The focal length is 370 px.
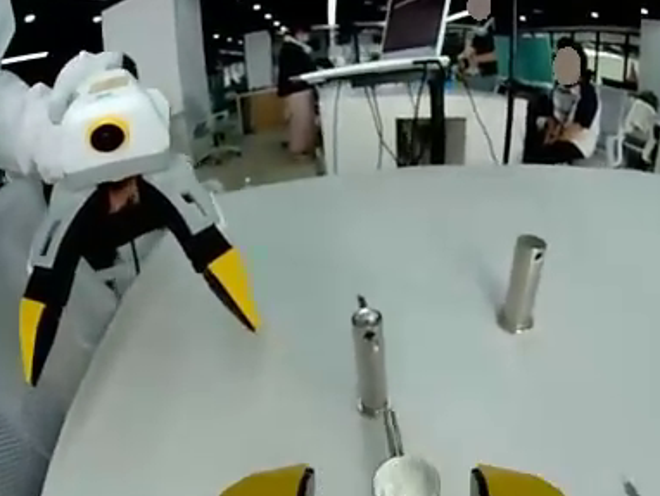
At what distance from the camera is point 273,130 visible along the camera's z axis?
16.667 feet

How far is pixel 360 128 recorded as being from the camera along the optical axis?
201.4 cm

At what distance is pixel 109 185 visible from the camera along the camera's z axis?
0.741 feet

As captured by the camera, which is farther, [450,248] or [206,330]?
[450,248]

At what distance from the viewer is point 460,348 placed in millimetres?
214

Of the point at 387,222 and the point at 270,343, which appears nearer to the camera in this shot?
the point at 270,343

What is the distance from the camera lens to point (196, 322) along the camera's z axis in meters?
0.28

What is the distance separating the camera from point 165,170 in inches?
9.05

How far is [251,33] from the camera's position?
4.61m

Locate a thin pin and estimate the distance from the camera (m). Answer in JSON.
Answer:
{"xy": [391, 436], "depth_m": 0.165}

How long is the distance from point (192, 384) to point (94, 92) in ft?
0.64

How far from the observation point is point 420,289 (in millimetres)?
276

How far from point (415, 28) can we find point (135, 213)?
68.6 centimetres

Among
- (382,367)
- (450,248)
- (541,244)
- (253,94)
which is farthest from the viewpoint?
(253,94)

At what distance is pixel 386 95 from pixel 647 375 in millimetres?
1982

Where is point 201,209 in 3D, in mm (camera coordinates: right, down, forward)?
(-83, -27, 227)

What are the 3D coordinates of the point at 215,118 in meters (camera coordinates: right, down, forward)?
(-1.628, -1.853, 4.766)

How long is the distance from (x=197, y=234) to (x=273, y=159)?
386.7 cm
